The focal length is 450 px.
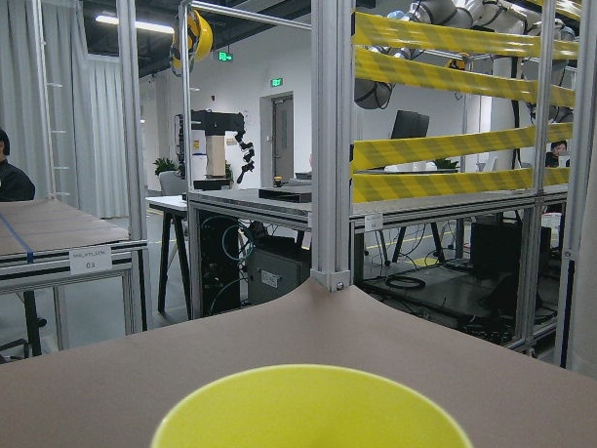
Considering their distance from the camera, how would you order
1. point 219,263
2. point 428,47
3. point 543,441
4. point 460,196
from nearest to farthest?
point 543,441, point 428,47, point 460,196, point 219,263

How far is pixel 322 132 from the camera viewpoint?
49.1 centimetres

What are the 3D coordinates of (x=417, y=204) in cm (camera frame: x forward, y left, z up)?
(155.5, -40.6, 6.7)

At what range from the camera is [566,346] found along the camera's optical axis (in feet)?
2.927

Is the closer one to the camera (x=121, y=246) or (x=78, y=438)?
(x=78, y=438)

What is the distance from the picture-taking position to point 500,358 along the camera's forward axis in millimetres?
360

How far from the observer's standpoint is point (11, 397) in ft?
1.014

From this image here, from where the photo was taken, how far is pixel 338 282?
50.9 cm

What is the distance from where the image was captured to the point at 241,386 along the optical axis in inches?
7.07

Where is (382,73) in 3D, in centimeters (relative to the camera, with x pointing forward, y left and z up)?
(143.1, -26.6, 47.4)

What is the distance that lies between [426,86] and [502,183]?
652 mm

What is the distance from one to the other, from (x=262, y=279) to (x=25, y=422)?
6.379ft

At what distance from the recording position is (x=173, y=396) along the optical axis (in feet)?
1.014

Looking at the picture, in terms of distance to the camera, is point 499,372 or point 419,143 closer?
point 499,372

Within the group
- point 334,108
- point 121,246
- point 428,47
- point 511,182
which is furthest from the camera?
point 511,182

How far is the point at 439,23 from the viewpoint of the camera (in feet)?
5.819

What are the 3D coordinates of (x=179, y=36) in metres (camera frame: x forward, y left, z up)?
(2.143, 0.562, 0.889)

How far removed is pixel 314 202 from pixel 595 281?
1.993 feet

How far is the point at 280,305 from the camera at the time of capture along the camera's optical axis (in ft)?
1.579

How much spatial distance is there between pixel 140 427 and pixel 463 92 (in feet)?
5.644

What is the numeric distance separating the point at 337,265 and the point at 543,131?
71.61 inches

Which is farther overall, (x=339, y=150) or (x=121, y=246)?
(x=121, y=246)

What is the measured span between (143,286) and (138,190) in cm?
21.2
